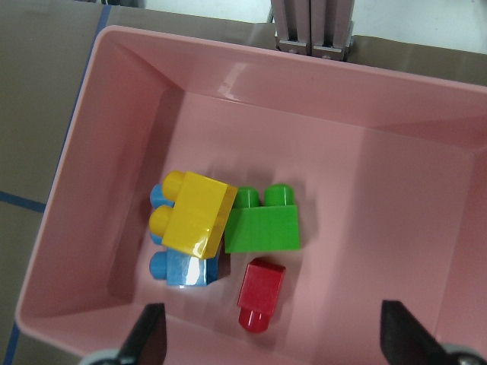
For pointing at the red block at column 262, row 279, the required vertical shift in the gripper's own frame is down.
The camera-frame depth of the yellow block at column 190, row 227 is 28cm.
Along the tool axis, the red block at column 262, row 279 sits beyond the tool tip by 14cm.
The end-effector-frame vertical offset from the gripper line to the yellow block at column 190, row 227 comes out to 1cm up.
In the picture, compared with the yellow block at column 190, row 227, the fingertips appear lower.
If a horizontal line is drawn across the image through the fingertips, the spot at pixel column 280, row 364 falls below it.
